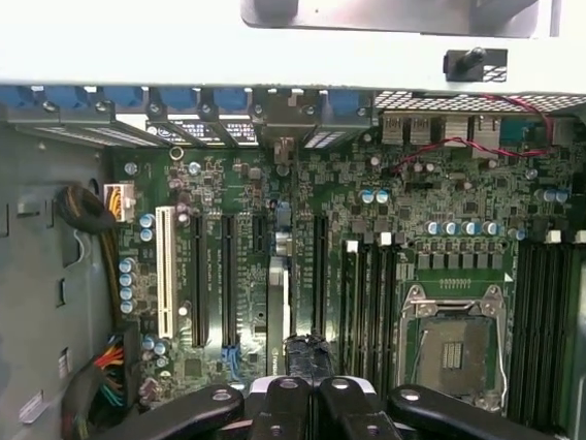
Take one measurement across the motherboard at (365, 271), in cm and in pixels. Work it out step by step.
Physical size ≈ 27.2 cm
Opposite edges: (120, 280), (517, 266)
Size in pixels = √((517 - 120)² + (280 - 266)²) = 397 px
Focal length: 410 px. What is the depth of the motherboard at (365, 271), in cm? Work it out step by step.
Distance = focal length · physical size / size in pixels = 410 · 27.2 / 397 = 28.1 cm
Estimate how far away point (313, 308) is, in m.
0.279
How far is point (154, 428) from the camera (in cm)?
8.5
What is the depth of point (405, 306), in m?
0.282
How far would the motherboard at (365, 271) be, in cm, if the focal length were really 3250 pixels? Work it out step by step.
Distance = focal length · physical size / size in pixels = 3250 · 27.2 / 397 = 222.7 cm
